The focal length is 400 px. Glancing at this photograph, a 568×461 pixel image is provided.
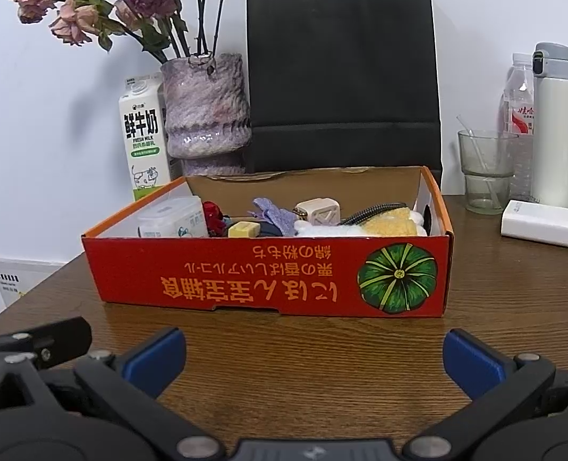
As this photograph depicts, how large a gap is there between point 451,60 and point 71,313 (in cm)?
61.3

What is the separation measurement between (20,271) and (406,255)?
112.7cm

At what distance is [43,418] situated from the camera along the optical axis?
0.05 meters

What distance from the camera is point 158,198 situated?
18.95 inches

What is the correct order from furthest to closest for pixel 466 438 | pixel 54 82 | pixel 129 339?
pixel 54 82 → pixel 129 339 → pixel 466 438

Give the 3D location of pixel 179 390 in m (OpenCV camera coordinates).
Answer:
(-0.073, 0.108, 0.249)

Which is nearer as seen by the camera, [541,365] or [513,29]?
[541,365]

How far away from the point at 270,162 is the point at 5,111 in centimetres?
78.7

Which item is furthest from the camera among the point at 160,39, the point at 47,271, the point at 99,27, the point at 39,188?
the point at 47,271

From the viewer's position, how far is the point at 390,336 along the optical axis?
27.9 cm

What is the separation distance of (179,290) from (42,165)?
728 mm

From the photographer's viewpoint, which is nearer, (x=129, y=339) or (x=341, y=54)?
(x=129, y=339)

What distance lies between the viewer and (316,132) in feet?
1.70

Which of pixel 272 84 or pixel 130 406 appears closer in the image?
pixel 130 406

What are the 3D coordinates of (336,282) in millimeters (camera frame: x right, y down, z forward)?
(40, 40, 296)

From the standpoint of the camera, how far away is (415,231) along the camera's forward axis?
1.034 ft

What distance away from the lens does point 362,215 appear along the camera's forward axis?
0.38m

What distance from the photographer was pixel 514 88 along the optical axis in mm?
487

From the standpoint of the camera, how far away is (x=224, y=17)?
1.958 ft

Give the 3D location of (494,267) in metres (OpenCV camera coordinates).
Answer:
(0.209, 0.037, 0.353)

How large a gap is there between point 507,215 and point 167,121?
49.1 cm

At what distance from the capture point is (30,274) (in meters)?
0.97

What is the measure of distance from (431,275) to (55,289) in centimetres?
41.4
